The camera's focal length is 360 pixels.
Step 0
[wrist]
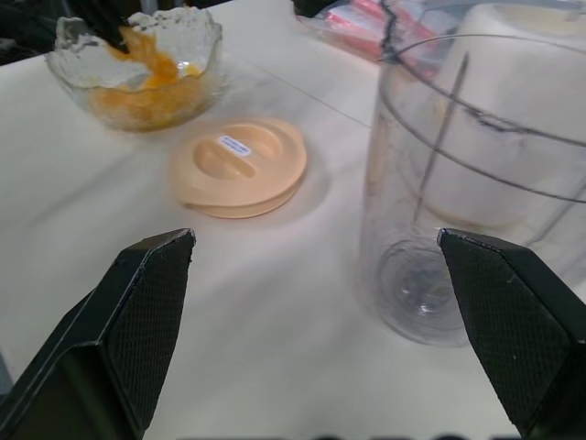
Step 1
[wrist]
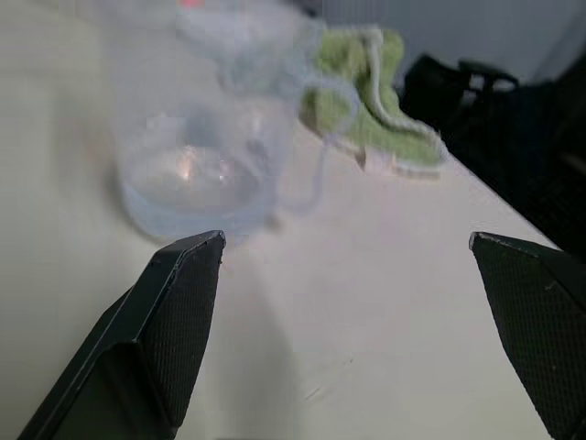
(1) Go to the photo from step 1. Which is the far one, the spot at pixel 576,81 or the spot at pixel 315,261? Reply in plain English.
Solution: The more distant is the spot at pixel 576,81.
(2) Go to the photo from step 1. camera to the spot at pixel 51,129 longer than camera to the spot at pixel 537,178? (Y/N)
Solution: N
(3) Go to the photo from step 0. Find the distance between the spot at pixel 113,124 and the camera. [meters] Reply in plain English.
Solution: 0.386 meters, roughly.
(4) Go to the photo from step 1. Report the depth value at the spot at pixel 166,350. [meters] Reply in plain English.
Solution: Around 0.065 meters.
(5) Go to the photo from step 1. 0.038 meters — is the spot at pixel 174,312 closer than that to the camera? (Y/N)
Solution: N
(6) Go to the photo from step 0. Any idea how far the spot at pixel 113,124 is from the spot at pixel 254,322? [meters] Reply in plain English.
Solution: ~0.277 meters
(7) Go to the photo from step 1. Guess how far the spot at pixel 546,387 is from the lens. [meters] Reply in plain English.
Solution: 0.070 meters from the camera.
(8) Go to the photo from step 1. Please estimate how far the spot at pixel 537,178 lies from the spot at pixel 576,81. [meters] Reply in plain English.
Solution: My estimate is 0.255 meters.
